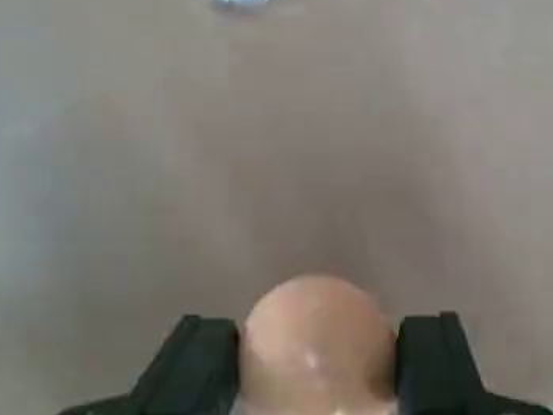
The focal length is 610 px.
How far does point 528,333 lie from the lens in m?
0.33

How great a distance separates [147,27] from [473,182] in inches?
8.03

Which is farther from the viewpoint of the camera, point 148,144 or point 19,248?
point 19,248

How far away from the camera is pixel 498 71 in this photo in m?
0.30

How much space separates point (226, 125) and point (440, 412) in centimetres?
26.7

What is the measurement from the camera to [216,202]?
1.191 feet

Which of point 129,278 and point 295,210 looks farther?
point 129,278

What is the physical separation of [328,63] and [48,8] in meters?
0.17

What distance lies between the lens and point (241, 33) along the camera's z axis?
0.34m

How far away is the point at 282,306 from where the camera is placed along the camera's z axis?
13.6 centimetres

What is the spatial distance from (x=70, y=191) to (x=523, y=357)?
282 mm

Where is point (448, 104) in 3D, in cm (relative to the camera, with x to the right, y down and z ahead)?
(9.2, -5.5, 31.6)

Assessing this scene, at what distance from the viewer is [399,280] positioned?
0.34m

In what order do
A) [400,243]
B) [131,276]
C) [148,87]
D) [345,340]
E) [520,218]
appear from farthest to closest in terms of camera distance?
[131,276], [148,87], [400,243], [520,218], [345,340]

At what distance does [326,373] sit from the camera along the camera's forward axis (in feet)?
0.42

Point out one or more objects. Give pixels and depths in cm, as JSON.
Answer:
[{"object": "egg", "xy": [315, 365], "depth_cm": 12.9}]

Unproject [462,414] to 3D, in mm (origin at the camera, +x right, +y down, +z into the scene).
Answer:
(32, 35, 104)

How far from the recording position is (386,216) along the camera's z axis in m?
0.34
